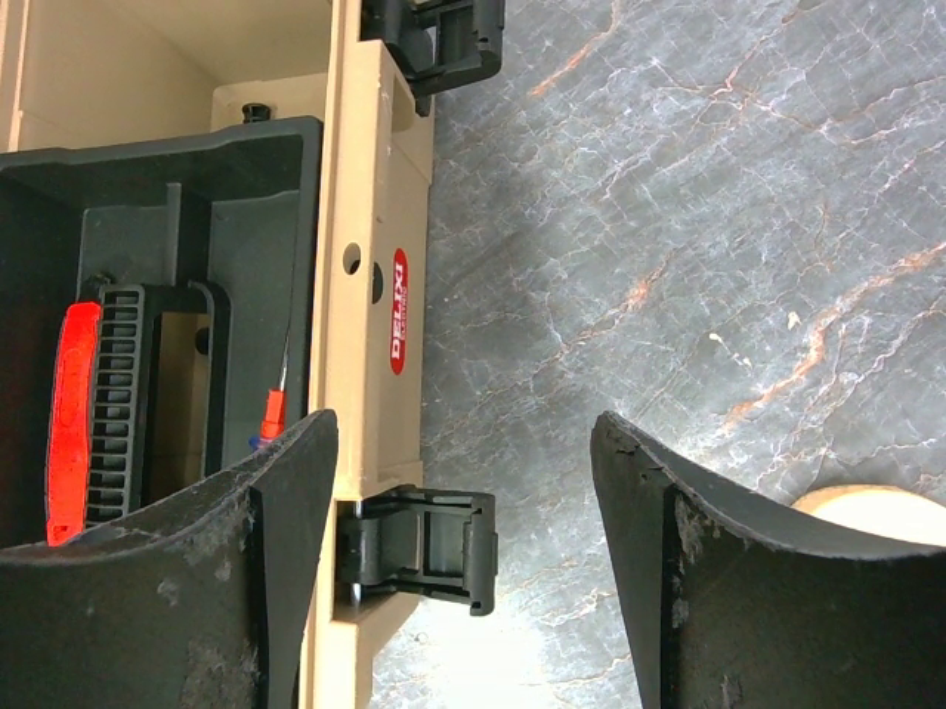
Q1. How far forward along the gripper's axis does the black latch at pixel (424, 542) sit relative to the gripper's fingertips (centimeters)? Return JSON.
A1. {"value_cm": 2.7}

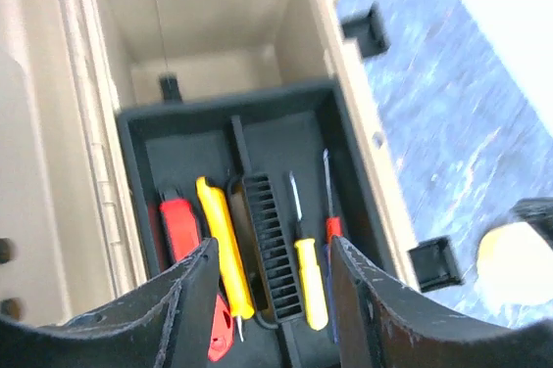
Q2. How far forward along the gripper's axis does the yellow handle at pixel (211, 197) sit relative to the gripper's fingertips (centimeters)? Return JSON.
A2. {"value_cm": 13.3}

